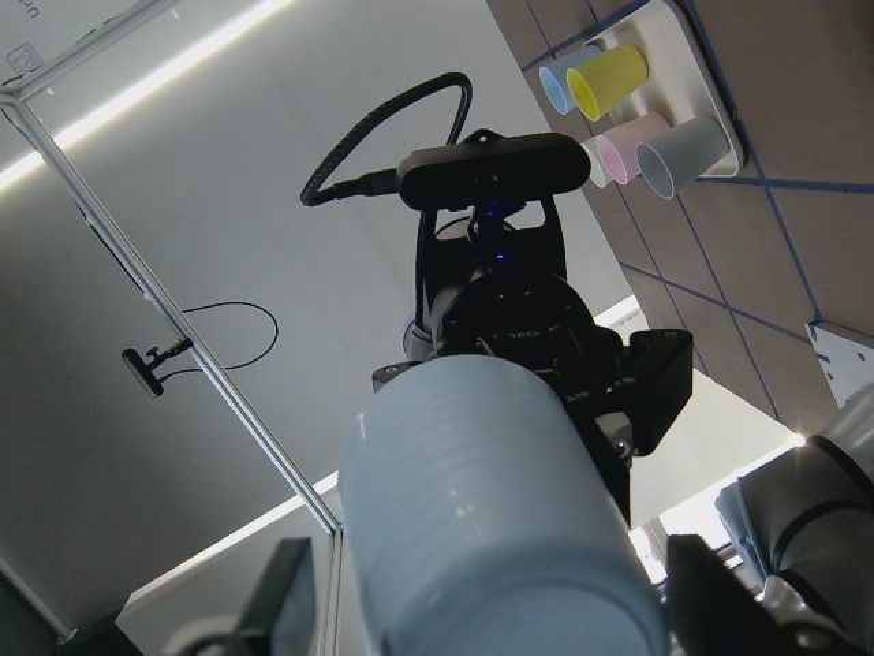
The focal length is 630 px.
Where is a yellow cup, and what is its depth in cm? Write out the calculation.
Position in the image: (602, 81)
Opposite edges: (574, 98), (644, 63)
Apparent size = sqrt((644 - 574)^2 + (98 - 63)^2) = 78 px
Actual size: about 9.8 cm
Depth = focal length * actual size / apparent size = 630 * 9.8 / 78 = 79.2 cm
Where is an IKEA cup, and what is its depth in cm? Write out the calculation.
Position in the image: (672, 157)
Opposite edges: (672, 129), (694, 177)
Apparent size = sqrt((694 - 672)^2 + (177 - 129)^2) = 53 px
Actual size: about 6.2 cm
Depth = focal length * actual size / apparent size = 630 * 6.2 / 53 = 73.7 cm
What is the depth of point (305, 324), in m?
2.364
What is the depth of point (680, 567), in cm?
13.9
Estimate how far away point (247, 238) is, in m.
2.260
